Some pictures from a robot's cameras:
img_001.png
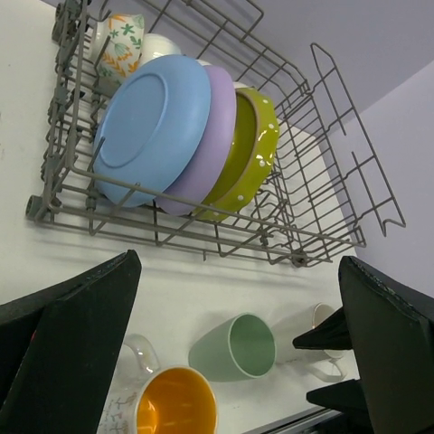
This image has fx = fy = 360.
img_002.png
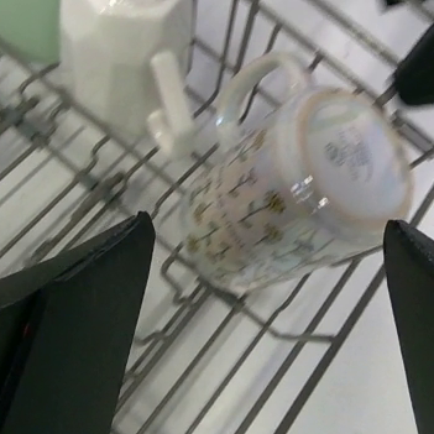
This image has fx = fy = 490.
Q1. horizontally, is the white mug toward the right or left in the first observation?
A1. right

